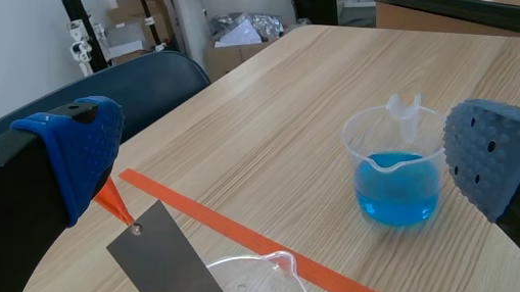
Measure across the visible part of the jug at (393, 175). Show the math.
Actual size ≈ 12.6 cm
Edge pixels: (393, 95), (393, 225)
Size in the image = 225 - 95 = 130 px
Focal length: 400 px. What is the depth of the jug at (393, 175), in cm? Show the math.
Depth = focal length * actual size / size in the image = 400 * 12.6 / 130 = 38.8 cm
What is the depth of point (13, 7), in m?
1.517
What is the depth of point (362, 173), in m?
0.351
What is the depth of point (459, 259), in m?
0.330
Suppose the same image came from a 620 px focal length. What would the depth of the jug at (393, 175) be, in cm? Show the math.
Depth = focal length * actual size / size in the image = 620 * 12.6 / 130 = 60.1 cm
